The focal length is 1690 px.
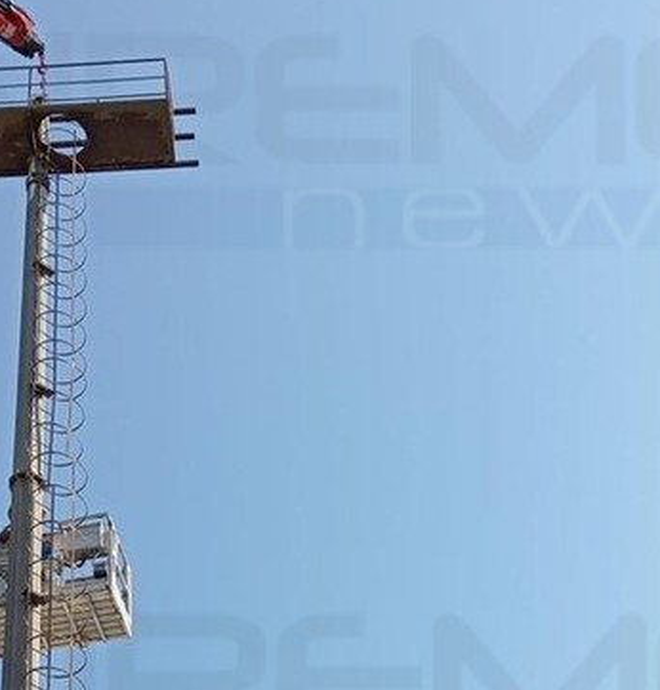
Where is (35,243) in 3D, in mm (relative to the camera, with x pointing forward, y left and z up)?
(14045, 2462, 855)

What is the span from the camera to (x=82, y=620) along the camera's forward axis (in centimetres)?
1729

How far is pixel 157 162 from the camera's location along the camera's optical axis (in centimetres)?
1594

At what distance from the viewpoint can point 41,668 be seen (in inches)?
434

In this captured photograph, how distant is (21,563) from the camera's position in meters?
11.3

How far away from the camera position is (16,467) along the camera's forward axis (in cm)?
1201

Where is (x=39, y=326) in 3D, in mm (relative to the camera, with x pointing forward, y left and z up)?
(13309, 2308, 147)

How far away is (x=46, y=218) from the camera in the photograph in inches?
565

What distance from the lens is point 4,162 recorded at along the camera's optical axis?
1518cm

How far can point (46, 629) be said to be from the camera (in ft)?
37.7

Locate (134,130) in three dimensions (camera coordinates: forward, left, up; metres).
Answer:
(15.70, 1.81, 1.98)

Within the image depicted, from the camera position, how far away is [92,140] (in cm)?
1559
